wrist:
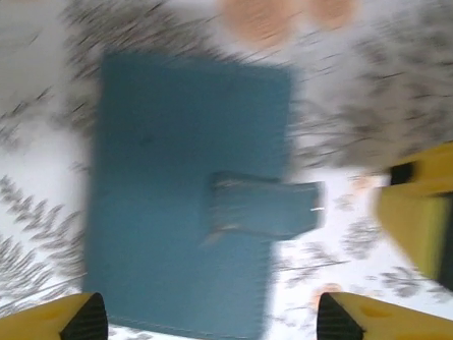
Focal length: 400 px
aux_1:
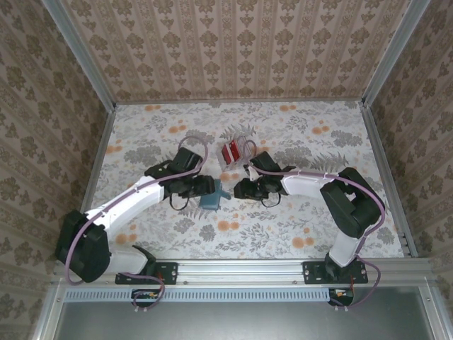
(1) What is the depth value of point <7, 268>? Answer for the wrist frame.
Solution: ~16.2 centimeters.
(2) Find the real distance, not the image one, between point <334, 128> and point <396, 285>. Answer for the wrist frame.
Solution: ~10.9 centimeters.
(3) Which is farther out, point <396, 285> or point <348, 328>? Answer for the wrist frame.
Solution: Point <396, 285>.
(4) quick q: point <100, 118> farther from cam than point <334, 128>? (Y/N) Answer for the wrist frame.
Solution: N.
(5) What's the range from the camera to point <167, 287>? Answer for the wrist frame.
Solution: ~15.2 centimeters.
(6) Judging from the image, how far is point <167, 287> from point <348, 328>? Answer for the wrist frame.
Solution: ~9.0 centimeters.
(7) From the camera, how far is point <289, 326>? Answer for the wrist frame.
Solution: ~22.1 centimeters.
